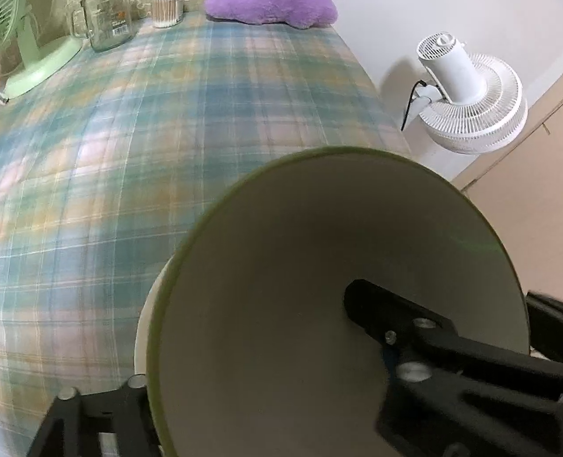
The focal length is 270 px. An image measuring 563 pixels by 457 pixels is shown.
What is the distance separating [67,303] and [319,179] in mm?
203

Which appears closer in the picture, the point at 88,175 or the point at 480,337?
the point at 480,337

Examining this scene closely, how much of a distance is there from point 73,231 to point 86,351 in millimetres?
98

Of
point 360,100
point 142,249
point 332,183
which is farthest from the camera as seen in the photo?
point 360,100

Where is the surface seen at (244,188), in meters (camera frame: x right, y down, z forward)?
(-0.009, -0.010, 0.067)

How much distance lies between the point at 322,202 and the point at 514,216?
3.662 ft

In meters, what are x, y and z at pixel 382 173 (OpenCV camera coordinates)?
(0.033, -0.019, 0.084)

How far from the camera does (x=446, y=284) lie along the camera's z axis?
0.099 metres

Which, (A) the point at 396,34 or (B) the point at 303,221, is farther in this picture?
(A) the point at 396,34

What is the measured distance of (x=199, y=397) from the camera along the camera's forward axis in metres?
0.061

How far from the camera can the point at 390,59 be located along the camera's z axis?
0.558m

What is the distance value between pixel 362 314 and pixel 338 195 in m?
0.048

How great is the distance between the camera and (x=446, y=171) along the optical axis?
1.074 m

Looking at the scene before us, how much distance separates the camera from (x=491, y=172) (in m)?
0.856

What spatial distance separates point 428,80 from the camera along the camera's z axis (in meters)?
0.464

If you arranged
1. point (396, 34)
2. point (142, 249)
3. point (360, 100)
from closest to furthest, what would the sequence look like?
1. point (142, 249)
2. point (360, 100)
3. point (396, 34)

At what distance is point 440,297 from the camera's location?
10.2 centimetres

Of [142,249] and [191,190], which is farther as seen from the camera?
[191,190]

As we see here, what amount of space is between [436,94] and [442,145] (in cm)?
12.0

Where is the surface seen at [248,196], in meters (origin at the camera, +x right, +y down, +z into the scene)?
(-0.008, -0.008, 0.069)

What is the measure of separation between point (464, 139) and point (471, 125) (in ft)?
0.120

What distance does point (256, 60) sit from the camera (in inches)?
12.25

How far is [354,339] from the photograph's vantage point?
0.108 metres
